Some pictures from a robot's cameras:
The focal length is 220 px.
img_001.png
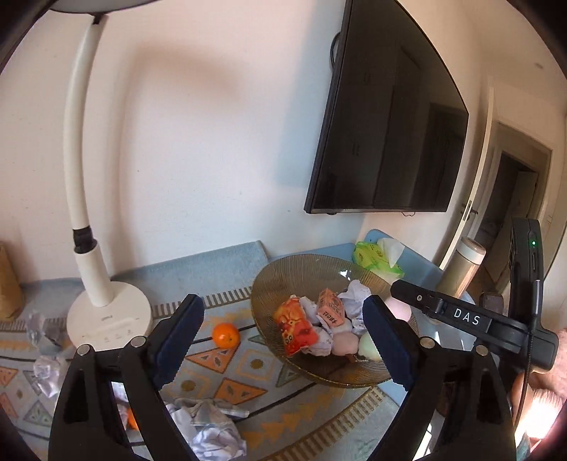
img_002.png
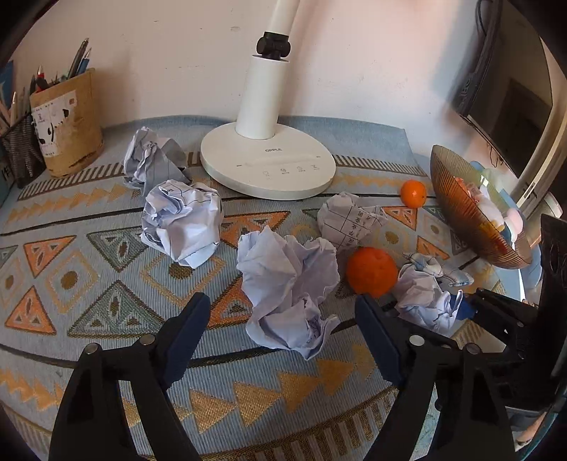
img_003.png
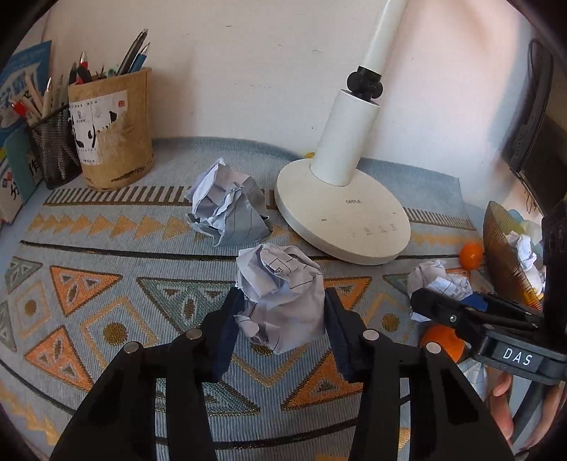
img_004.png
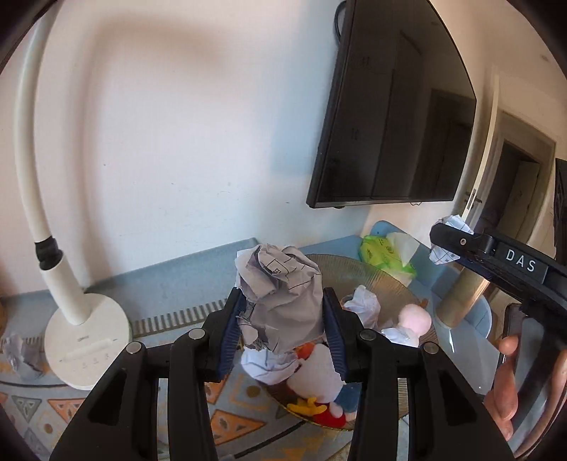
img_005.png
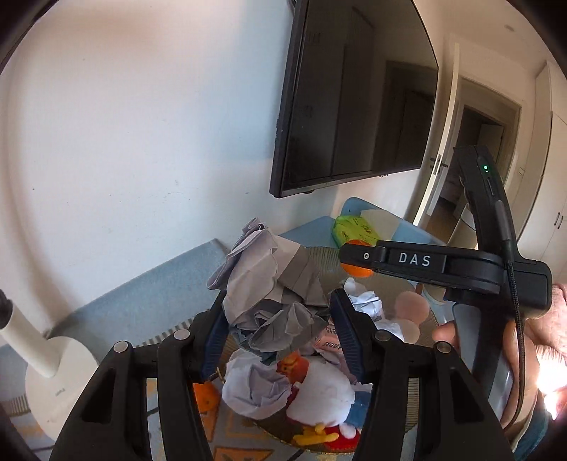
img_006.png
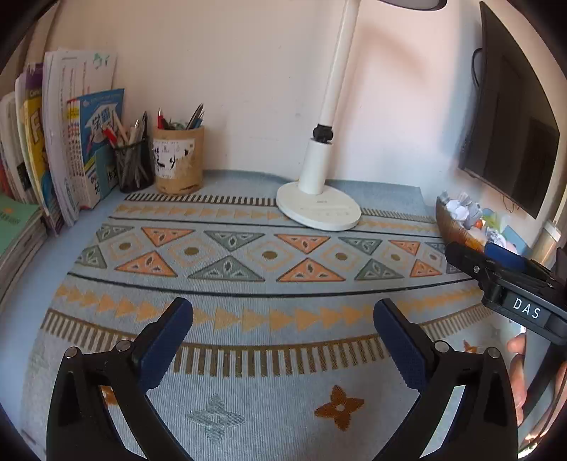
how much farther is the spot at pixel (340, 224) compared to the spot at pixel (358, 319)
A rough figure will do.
Around 119 millimeters
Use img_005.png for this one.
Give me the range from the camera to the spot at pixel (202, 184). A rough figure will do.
Around 276 millimeters
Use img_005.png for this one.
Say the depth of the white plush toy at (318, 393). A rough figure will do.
Around 137 millimeters
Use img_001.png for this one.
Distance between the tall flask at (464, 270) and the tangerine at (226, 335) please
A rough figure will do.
Around 453 millimeters
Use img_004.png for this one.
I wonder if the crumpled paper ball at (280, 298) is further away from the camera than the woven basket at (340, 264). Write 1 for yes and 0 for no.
0
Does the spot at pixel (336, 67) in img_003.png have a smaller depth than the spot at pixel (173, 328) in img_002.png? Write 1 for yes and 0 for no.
0
